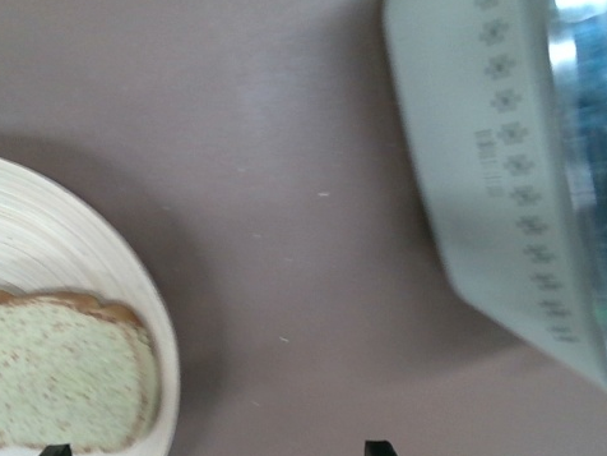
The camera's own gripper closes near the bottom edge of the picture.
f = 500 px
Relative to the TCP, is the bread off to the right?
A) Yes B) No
B
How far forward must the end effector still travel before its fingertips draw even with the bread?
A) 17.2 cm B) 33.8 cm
A
